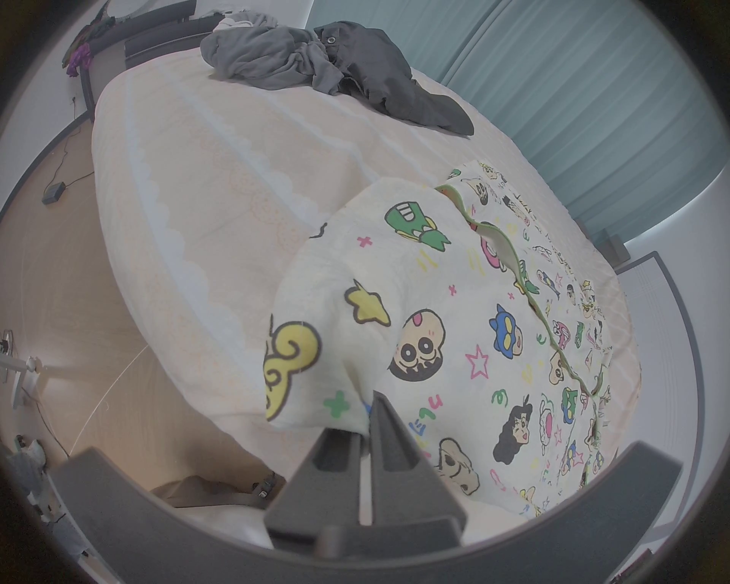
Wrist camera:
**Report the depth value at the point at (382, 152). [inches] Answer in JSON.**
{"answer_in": 7}

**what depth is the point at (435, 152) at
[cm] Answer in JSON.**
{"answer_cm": 23}

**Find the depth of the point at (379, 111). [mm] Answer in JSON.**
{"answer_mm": 222}

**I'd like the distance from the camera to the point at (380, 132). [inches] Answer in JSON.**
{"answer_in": 8}

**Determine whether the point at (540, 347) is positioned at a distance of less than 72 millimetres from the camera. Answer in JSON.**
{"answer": false}

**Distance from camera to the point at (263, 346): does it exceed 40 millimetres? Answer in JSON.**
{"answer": true}

